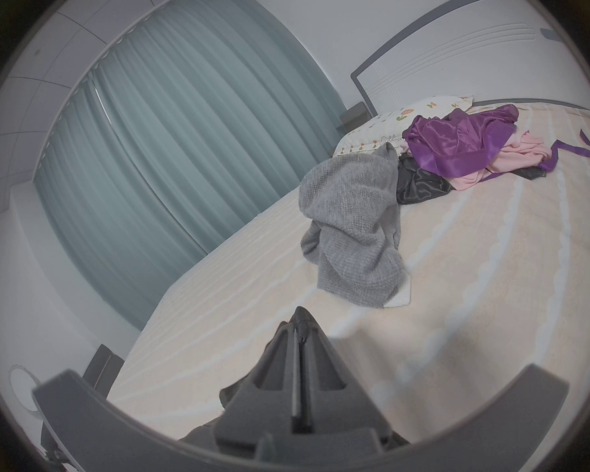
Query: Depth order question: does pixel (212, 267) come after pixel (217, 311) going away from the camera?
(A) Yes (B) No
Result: (A) Yes
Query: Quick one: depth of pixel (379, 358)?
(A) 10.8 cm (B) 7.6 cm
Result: (A) 10.8 cm
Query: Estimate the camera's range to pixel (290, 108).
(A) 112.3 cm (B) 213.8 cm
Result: (A) 112.3 cm
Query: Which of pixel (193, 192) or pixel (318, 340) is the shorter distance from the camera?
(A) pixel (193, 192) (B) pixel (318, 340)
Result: (B) pixel (318, 340)
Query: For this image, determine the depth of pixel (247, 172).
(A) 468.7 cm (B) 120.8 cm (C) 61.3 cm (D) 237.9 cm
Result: (B) 120.8 cm
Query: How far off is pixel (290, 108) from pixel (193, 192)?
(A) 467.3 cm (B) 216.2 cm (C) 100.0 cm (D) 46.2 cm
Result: (C) 100.0 cm
